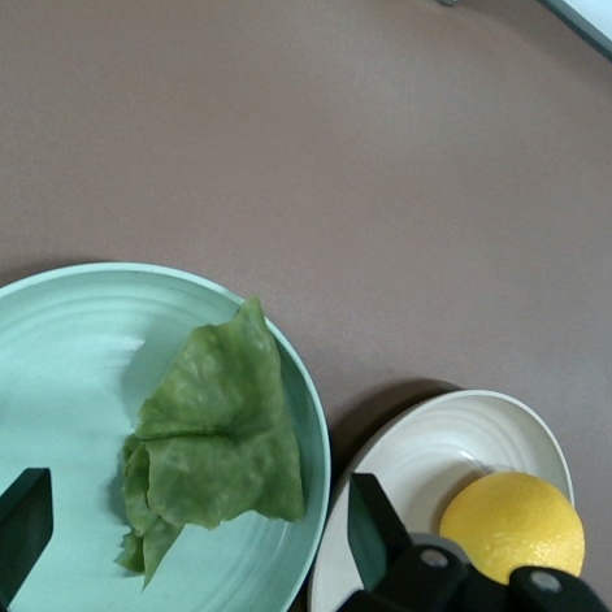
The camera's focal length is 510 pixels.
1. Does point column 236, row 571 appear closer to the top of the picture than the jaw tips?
Nope
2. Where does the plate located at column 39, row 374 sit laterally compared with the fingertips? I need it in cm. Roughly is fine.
Left: 7 cm
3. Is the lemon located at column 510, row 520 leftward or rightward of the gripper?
Right
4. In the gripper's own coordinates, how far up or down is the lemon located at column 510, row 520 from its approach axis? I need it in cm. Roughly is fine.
Down: 5 cm
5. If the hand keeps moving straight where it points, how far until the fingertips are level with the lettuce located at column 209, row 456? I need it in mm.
54 mm
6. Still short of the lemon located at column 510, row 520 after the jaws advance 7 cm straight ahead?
Yep
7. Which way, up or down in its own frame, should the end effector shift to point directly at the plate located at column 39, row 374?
Up
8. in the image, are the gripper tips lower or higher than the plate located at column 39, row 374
Lower
